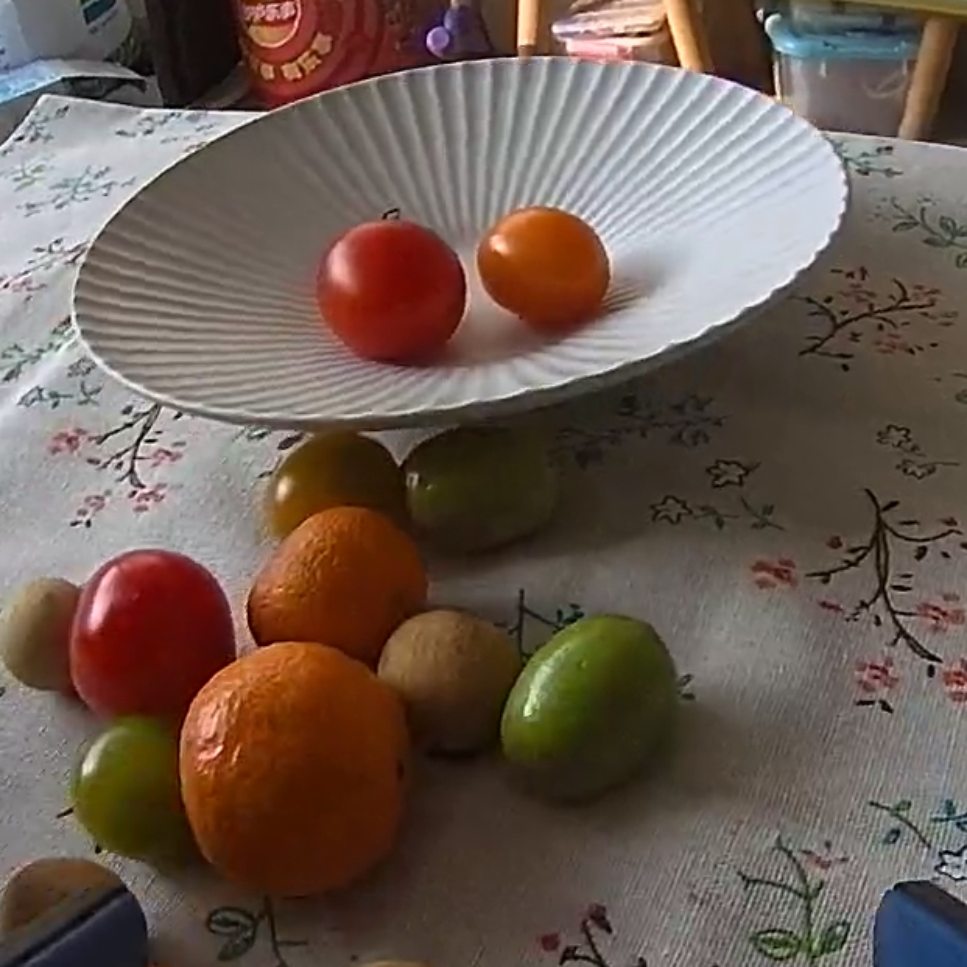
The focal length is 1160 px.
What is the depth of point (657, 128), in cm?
33.7
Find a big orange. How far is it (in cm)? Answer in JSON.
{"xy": [288, 745], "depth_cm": 17.9}
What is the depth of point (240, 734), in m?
0.18
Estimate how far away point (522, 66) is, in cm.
36.1
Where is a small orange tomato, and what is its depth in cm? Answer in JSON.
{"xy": [539, 267], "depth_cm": 29.0}
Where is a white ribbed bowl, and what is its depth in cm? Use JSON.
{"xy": [713, 189], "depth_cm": 31.0}
